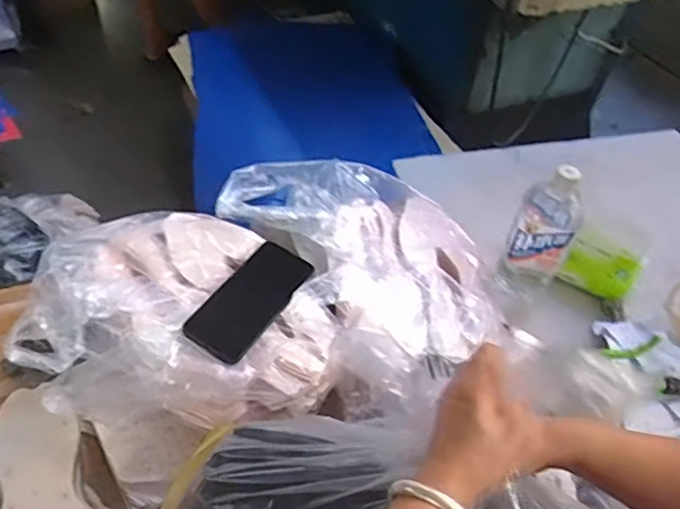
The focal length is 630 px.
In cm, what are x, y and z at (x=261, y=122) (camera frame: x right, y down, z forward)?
(-21.5, -36.4, 173.4)

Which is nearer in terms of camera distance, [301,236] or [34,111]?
[301,236]

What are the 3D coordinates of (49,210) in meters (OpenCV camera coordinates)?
(-0.763, -0.117, 1.656)

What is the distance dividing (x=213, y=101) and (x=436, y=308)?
119.3 centimetres

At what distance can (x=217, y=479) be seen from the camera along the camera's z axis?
552 mm

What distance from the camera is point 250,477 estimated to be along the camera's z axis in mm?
545

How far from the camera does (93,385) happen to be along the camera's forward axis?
677 mm

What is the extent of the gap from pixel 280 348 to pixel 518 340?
0.31m

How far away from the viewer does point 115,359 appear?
0.67 m

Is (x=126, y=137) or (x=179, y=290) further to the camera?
(x=126, y=137)

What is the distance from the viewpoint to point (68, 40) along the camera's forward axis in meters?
2.25

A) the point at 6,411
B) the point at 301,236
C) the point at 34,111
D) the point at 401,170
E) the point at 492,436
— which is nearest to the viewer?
the point at 492,436

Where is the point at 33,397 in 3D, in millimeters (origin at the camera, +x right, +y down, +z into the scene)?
(-339, 158, 697)

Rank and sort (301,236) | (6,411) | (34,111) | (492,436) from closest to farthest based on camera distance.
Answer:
(492,436), (6,411), (301,236), (34,111)

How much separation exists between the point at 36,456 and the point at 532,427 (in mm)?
493

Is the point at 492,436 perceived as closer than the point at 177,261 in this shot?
Yes

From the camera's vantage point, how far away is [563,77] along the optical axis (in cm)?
193.2

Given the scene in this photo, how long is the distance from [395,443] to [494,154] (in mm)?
741

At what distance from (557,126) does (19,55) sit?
6.251 ft

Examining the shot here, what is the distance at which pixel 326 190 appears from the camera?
33.67 inches

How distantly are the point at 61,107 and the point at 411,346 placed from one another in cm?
188.3

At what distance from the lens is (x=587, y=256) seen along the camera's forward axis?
0.91 m

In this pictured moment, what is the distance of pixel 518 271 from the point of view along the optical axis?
2.867 feet
